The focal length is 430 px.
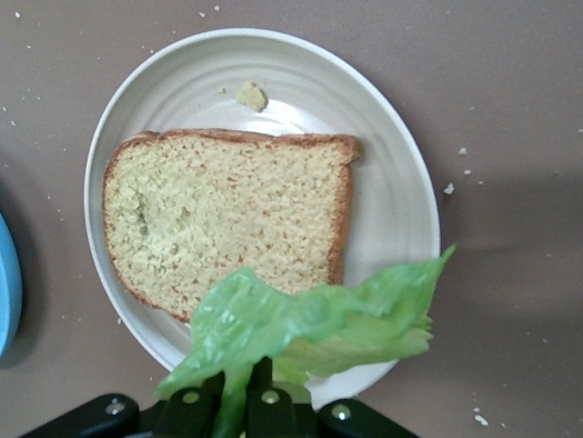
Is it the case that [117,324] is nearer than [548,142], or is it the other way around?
[548,142]

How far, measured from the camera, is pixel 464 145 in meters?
0.197

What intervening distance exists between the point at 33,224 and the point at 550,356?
33.6 centimetres

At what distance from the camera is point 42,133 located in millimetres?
289

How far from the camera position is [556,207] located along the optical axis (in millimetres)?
190

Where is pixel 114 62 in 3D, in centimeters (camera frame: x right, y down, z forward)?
(-10.8, -9.5, 25.5)

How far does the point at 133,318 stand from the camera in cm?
26.3

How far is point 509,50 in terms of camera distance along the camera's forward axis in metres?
0.183

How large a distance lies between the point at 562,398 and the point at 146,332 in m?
0.225

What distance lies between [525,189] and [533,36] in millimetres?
64

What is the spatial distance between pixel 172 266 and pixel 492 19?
199mm

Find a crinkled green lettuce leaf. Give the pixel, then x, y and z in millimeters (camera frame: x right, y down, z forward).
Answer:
(317, 322), at (9, 36, 151)

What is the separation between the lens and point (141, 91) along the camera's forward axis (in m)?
0.229

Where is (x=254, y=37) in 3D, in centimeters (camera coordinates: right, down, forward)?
(-1.7, -8.2, 19.1)

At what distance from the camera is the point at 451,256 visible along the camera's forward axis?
21.0 cm

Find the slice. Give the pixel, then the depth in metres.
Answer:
[218,220], 0.227 metres

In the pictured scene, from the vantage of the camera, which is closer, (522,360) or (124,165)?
(522,360)

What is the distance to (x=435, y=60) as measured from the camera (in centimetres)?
19.3
